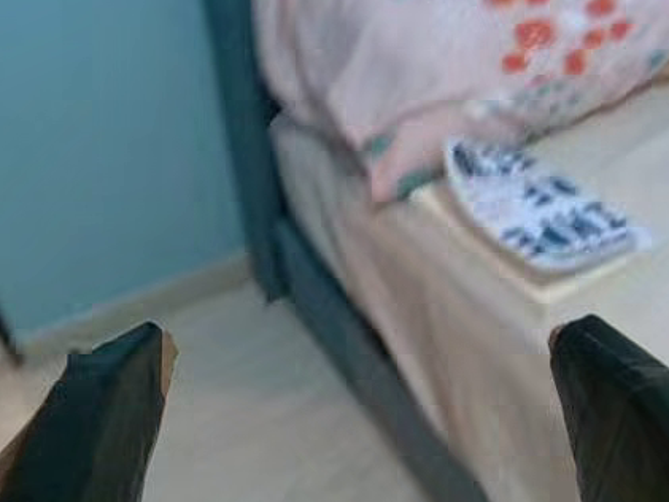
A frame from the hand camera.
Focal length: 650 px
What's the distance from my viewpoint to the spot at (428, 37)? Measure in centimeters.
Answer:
67.2 cm
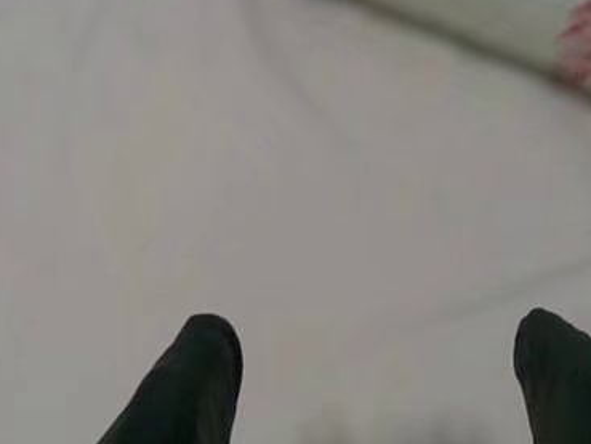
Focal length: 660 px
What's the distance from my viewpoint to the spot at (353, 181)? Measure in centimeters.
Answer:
38.7 cm
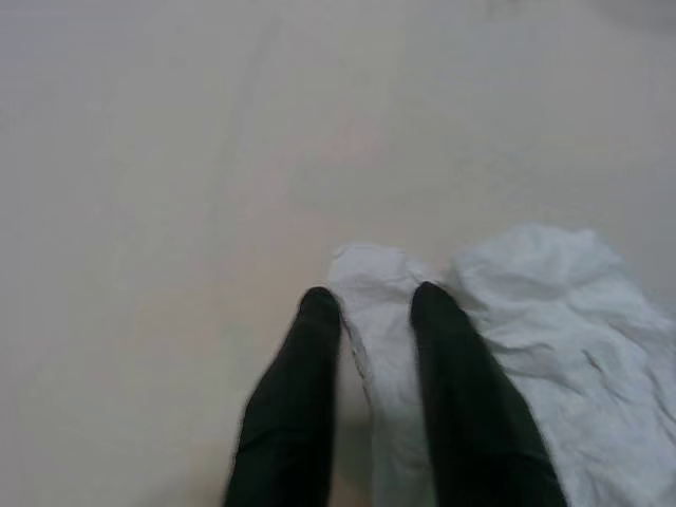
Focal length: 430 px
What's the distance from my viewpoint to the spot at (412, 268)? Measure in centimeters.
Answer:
10.2 cm
